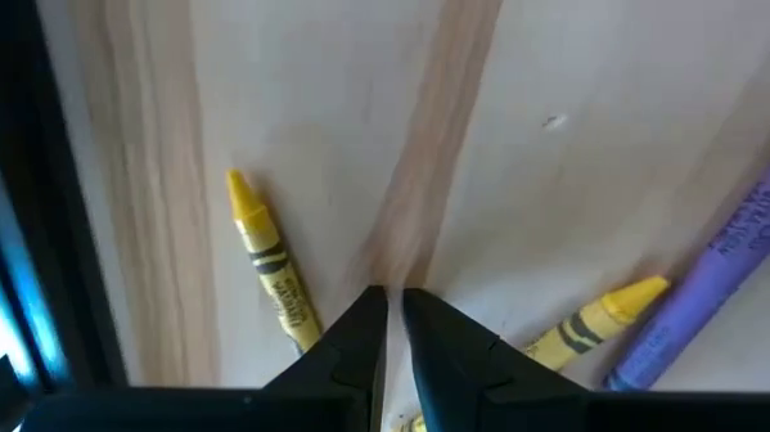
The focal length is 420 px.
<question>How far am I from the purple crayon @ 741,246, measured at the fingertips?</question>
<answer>approximately 0.070 m</answer>
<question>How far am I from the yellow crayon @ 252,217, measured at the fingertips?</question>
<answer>approximately 0.045 m</answer>
